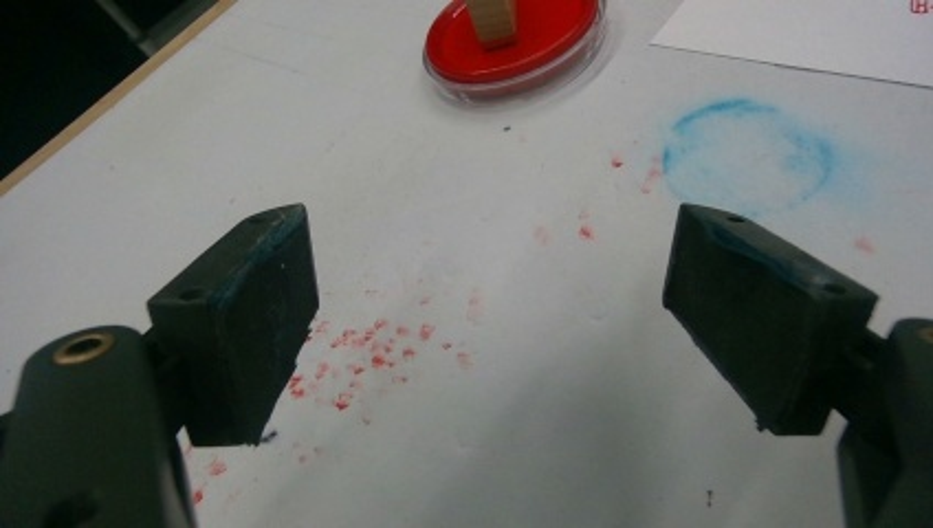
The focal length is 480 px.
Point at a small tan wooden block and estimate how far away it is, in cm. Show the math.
Pixel: (491, 36)
Edge pixels: (474, 24), (513, 24)
Size in the image = 513 - 474 = 39 px
Real size: about 1.5 cm
Depth = focal length * real size / size in the image = 480 * 1.5 / 39 = 18.5 cm
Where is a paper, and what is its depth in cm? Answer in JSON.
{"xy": [857, 38], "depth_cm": 15.5}
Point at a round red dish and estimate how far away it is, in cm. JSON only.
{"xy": [553, 23], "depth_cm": 19.2}
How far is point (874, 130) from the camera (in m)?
0.136
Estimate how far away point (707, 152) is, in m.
0.151
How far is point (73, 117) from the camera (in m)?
1.306
